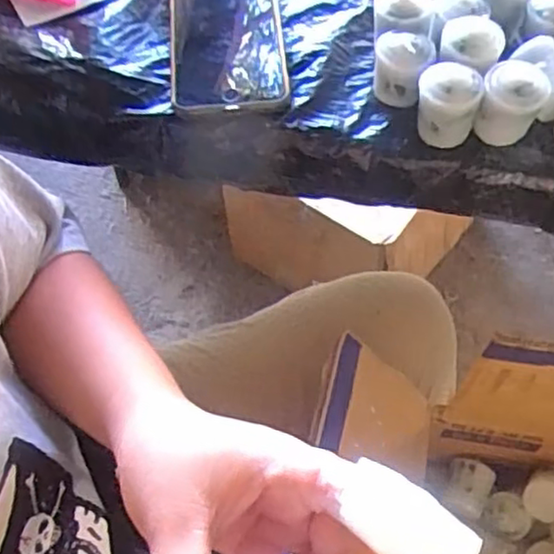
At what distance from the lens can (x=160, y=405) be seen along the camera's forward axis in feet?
0.959

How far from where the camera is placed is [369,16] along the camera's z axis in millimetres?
482

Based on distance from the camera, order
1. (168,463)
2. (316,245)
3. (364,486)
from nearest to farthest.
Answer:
(364,486) < (168,463) < (316,245)

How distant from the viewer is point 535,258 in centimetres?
124.4

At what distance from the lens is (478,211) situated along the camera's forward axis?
0.452 metres

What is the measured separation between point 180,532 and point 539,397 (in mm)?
317

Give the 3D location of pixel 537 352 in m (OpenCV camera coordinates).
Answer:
(0.164, 0.048, 0.423)

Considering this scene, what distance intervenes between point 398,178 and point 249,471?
0.260 metres

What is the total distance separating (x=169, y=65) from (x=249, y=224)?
0.575m

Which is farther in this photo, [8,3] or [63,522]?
[8,3]

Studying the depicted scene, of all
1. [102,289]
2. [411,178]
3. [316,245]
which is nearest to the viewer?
[102,289]

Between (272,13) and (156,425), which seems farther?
(272,13)

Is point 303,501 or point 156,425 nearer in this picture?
point 303,501

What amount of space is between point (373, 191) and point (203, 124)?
12.3 centimetres

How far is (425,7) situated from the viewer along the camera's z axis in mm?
444

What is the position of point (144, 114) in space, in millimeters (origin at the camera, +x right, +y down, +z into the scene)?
(-89, -109, 456)

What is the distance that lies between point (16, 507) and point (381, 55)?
1.097ft

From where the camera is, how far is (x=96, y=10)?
500 millimetres

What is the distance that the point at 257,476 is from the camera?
0.243 metres

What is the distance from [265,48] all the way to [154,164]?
0.112 meters

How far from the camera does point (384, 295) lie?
56.0cm

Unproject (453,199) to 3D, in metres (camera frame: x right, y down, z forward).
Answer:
(0.117, -0.052, 0.447)

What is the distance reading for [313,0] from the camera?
0.506 m
